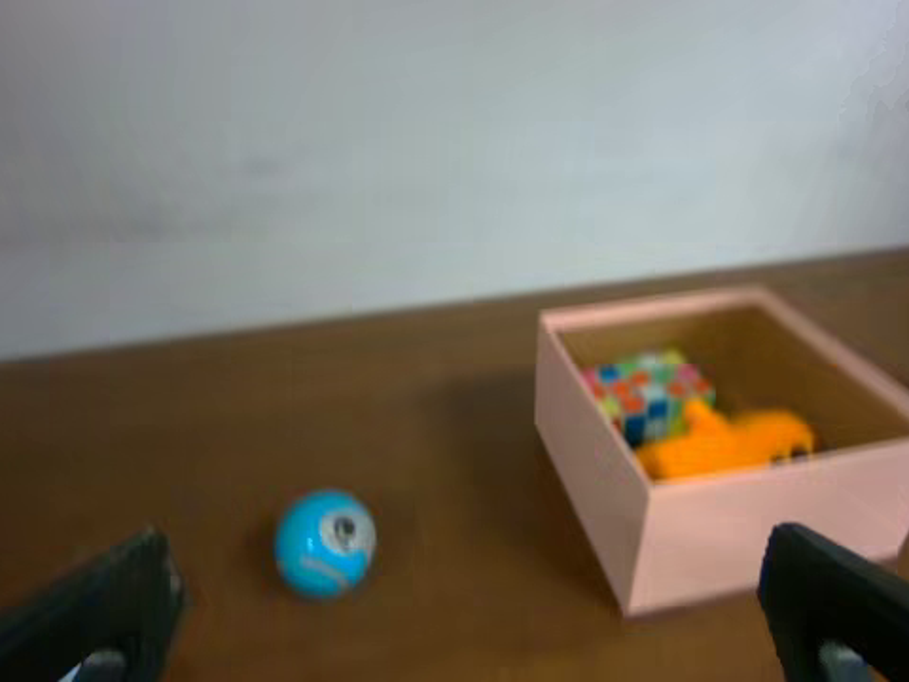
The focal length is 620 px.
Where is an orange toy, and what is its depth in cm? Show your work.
Pixel: (766, 438)
Endpoints: (643, 445), (803, 422)
Span in pixels = sqrt((803 - 643)^2 + (445 - 422)^2) = 162 px
Physical span: about 10.5 cm
Depth = focal length * physical span / span in pixels = 620 * 10.5 / 162 = 40.2 cm
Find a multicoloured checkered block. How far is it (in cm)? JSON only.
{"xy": [644, 387], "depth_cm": 44.7}
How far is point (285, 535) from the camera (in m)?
0.349
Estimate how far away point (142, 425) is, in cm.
51.7
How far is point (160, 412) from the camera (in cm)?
53.2
